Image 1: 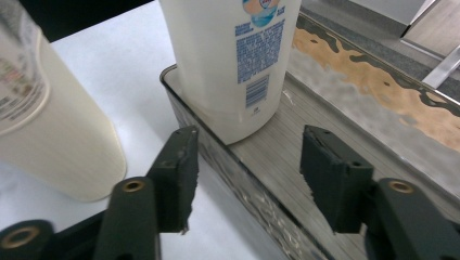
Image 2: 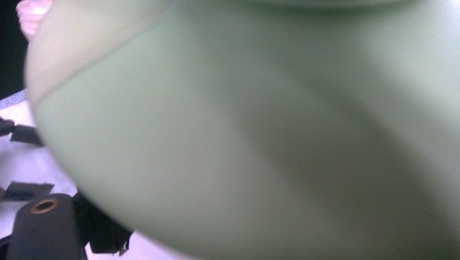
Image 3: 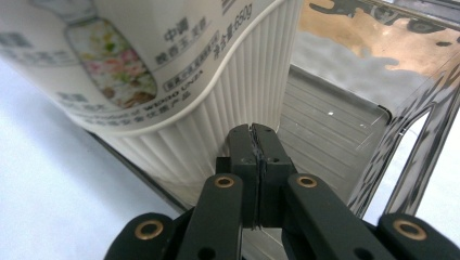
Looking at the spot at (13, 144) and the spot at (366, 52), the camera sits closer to the spot at (366, 52).
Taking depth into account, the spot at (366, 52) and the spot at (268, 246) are 15 cm apart.
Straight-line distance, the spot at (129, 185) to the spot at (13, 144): 12 cm.
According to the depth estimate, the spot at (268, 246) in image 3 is 15 cm from the camera.
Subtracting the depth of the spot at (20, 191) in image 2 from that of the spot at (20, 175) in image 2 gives 5 cm.
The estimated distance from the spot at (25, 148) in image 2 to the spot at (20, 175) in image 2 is 4 cm.
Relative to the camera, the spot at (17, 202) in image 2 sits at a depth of 27 cm.
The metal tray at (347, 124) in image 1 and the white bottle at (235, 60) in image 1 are 16 cm apart.
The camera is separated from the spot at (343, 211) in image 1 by 7 cm.
